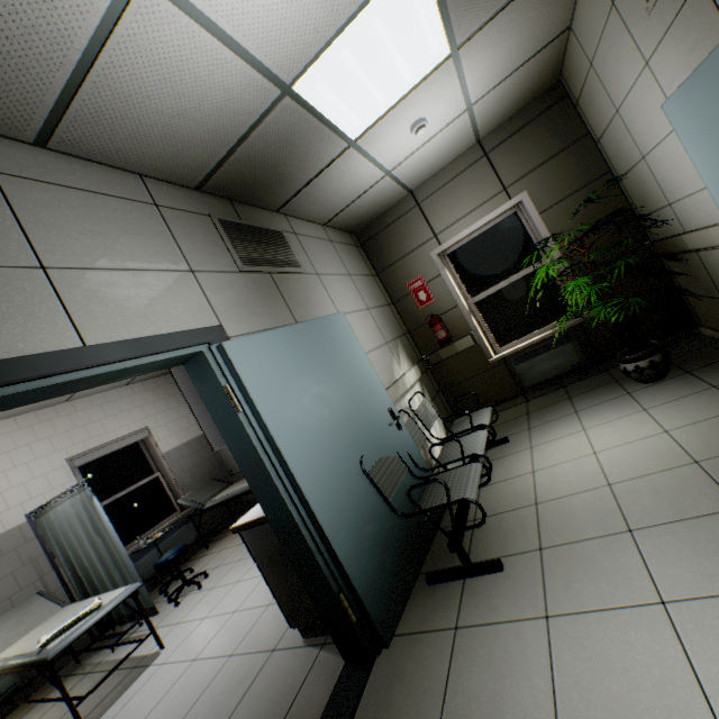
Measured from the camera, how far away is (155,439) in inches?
265

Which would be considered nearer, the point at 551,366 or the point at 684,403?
the point at 684,403

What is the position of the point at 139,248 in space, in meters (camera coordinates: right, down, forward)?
(-1.26, -0.63, 2.06)

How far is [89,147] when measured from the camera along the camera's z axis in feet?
6.41

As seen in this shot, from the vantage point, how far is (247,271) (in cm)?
279

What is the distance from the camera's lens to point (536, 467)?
10.4 feet

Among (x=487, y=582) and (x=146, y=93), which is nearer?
(x=146, y=93)

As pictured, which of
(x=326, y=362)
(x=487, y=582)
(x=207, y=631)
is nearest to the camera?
(x=487, y=582)

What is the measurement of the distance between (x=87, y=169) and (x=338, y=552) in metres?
2.60

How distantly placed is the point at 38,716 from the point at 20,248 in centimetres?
490

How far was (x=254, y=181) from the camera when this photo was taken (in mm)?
2967

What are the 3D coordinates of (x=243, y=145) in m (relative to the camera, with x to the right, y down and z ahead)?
(-0.82, -1.50, 2.52)

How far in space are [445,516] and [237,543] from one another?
396 centimetres

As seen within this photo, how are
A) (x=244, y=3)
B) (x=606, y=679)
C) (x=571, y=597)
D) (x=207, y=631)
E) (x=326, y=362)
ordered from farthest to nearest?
(x=207, y=631) > (x=326, y=362) > (x=571, y=597) > (x=244, y=3) > (x=606, y=679)

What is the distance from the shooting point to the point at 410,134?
11.6 ft

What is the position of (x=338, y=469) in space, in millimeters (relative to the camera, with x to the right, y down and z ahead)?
(-139, 731, 2398)

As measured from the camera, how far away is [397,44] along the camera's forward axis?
7.82 ft

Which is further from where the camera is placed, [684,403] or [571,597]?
[684,403]

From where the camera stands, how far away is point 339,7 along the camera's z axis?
194 cm

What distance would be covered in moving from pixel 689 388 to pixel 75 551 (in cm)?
676

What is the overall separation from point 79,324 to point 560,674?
257 cm

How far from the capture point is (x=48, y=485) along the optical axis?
17.1 ft

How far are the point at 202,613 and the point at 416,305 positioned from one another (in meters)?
4.57
